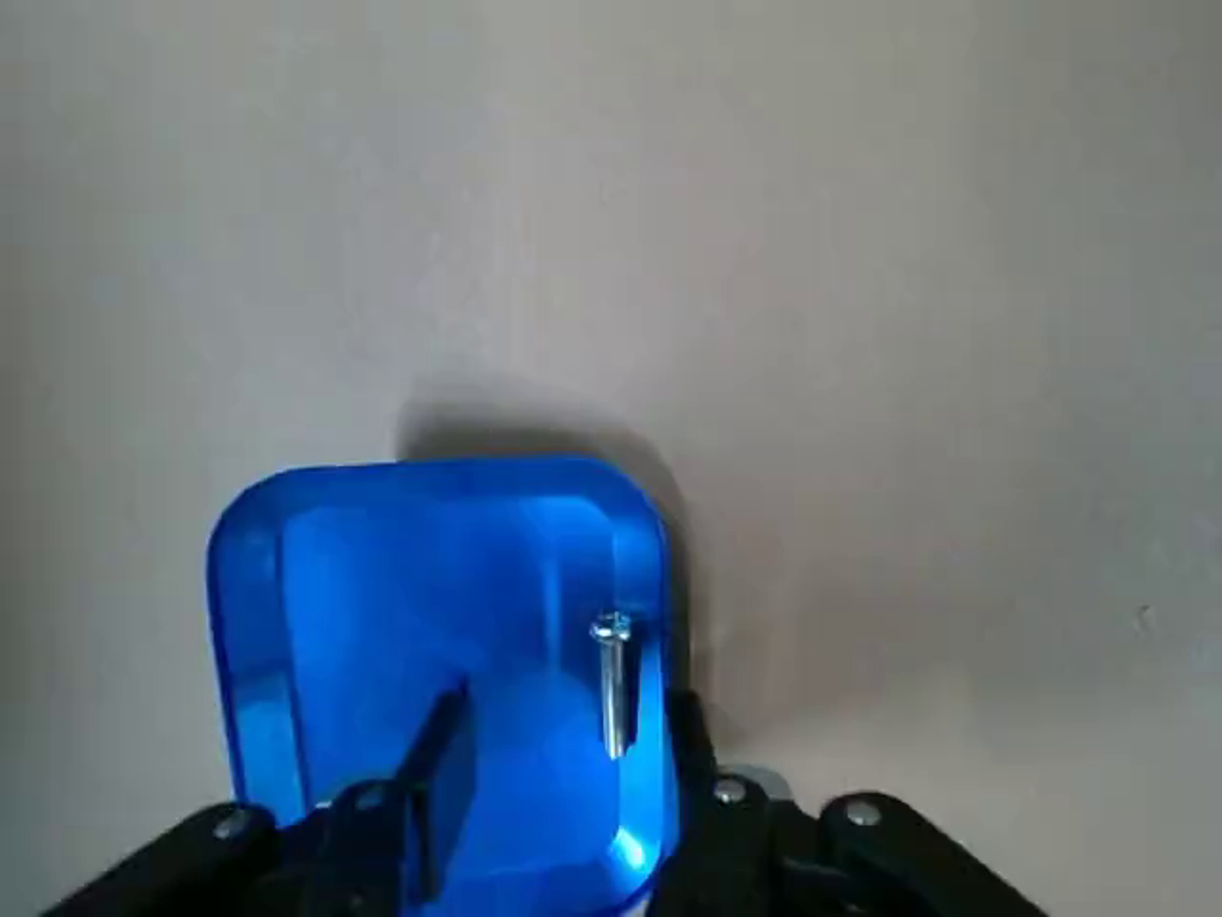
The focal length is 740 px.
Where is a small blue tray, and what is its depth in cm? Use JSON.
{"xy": [375, 587], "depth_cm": 15.1}
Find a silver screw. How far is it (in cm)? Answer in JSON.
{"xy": [613, 625], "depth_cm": 14.6}
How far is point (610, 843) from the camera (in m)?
0.16
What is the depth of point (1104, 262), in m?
0.12
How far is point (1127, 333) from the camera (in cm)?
12.4
